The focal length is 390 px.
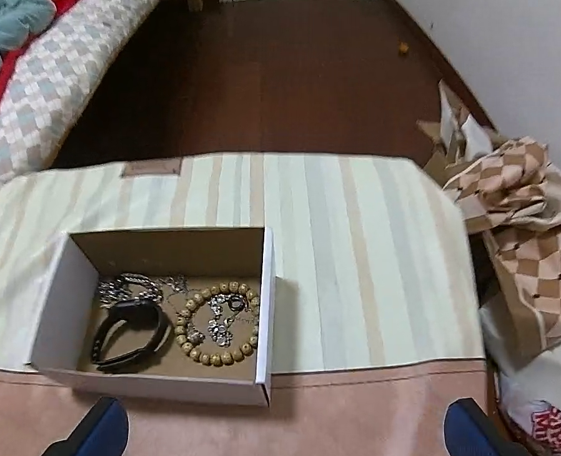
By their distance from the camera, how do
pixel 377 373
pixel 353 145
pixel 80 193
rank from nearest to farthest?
pixel 377 373 < pixel 80 193 < pixel 353 145

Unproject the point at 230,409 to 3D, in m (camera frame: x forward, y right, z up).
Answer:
(0.268, -0.039, -0.137)

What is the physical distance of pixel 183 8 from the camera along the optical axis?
196.5 centimetres

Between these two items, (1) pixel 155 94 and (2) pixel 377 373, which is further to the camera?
(1) pixel 155 94

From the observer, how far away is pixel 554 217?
0.59 meters

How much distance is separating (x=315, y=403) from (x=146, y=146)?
1.08m

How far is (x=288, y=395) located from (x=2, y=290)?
32.4cm

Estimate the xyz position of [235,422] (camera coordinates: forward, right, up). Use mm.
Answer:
(262, -35, -145)

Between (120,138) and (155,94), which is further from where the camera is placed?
(155,94)

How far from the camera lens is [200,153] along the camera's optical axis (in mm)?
1126

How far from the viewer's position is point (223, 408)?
0.27 m

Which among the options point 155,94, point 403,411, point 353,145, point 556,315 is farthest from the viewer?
point 155,94

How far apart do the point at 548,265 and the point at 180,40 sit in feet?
5.67

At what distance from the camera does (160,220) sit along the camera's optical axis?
384 mm

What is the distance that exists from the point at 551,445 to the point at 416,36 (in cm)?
173.0

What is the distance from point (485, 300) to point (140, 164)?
66.7cm

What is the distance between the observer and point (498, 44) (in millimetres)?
966

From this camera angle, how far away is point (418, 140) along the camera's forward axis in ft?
3.77

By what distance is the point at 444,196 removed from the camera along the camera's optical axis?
1.235 feet

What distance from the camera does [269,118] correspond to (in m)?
1.22

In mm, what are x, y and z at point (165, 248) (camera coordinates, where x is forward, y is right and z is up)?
(309, -95, -16)

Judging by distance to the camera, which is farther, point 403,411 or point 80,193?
point 80,193

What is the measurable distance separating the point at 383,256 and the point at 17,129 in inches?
23.12
